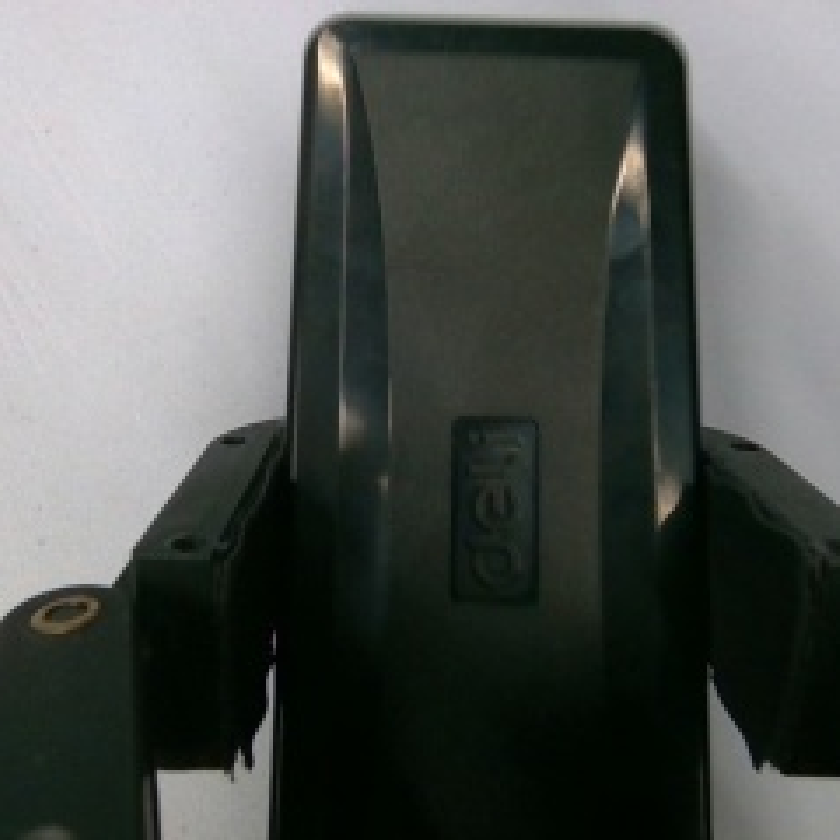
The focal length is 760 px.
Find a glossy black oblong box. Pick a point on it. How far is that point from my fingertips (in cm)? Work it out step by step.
Where the fingertips would meet: at (461, 464), depth ≈ 11.2 cm
Glossy black oblong box: at (491, 670), depth ≈ 7.6 cm
Ahead = object depth − fingertip depth = 7.6 − 11.2 = -3.6 cm
Right of the fingertips ≈ 0.0 cm
Down from the fingertips ≈ 1.8 cm
Straight-line distance = √(ahead² + right² + down²) = √((-3.6)² + 0.0² + 1.8²) = 4.0 cm
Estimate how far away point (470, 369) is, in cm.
8.0
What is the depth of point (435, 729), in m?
0.075
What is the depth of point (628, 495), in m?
0.078
